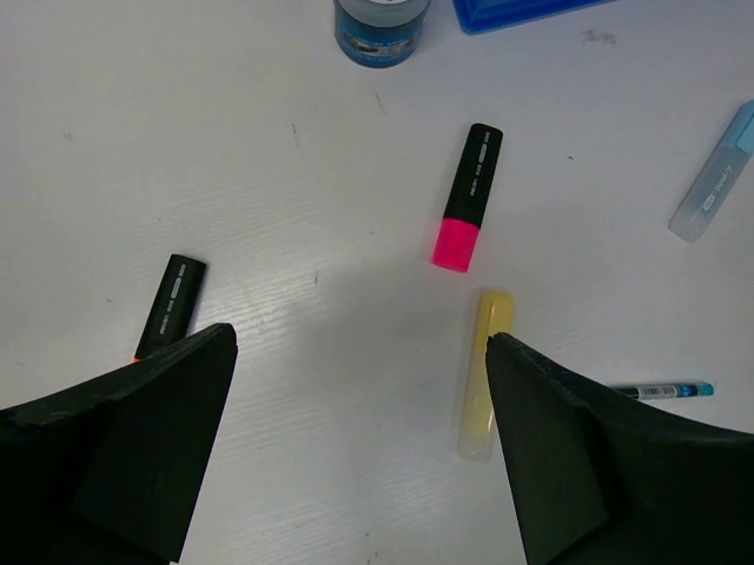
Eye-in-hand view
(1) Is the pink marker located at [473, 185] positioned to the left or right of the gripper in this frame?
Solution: Right.
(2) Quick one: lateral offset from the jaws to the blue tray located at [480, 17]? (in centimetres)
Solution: 7.5 cm right.
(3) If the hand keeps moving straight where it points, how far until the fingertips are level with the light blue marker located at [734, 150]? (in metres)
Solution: 0.213 m.
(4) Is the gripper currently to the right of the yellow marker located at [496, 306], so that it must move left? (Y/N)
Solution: N.
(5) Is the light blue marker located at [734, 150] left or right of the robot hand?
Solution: Right.
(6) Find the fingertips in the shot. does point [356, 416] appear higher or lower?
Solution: Lower.
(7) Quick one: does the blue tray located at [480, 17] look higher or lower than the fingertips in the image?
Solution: Higher.
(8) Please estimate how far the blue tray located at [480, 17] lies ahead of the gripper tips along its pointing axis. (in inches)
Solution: 10.5 in.
